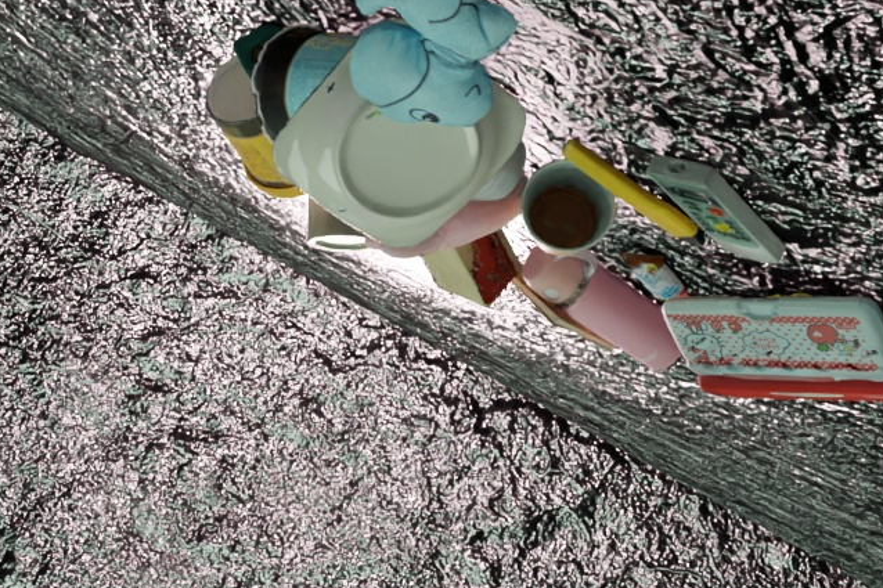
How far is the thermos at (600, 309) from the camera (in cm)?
137.9
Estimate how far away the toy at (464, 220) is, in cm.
115.3
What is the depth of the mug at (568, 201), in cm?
110.3
